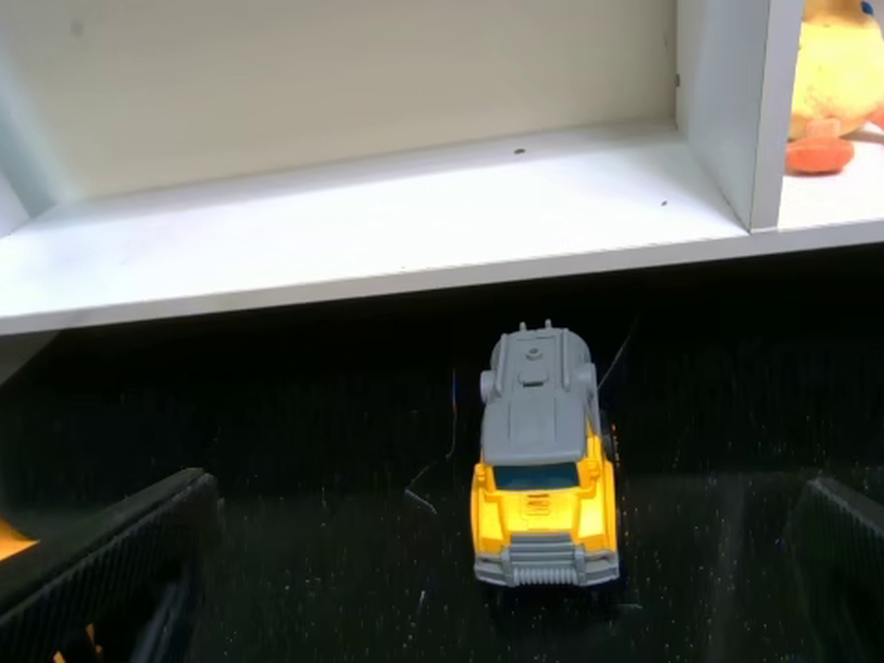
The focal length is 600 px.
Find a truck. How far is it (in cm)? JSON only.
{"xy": [542, 487], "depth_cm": 22.9}
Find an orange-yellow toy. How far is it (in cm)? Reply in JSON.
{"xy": [844, 56], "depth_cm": 31.8}
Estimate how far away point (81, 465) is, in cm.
36.5
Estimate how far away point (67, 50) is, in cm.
44.2
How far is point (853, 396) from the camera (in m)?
0.30
